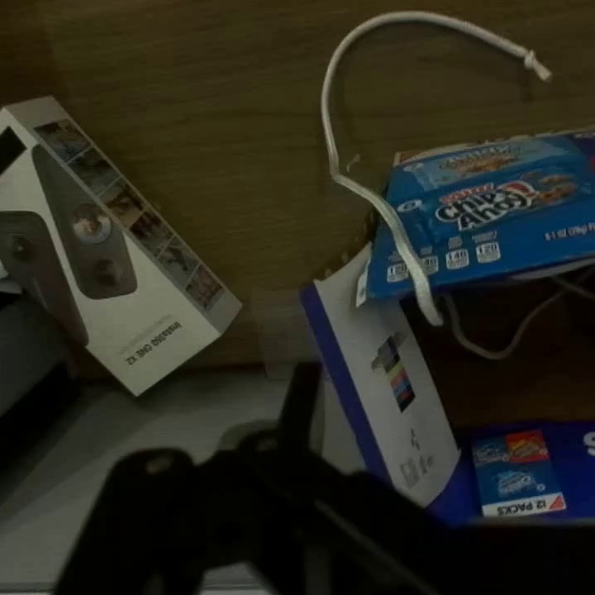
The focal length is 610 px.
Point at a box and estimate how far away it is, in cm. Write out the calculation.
Position in the image: (57, 232)
Edge pixels: (32, 295), (140, 195)
Span in pixels = sqrt((140 - 32)**2 + (295 - 195)**2) = 147 px
Real span ~ 12.2 cm
Distance = focal length * real span / span in pixels = 610 * 12.2 / 147 = 50.6 cm
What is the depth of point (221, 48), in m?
0.461
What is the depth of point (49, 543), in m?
0.440
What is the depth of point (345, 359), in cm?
30.1
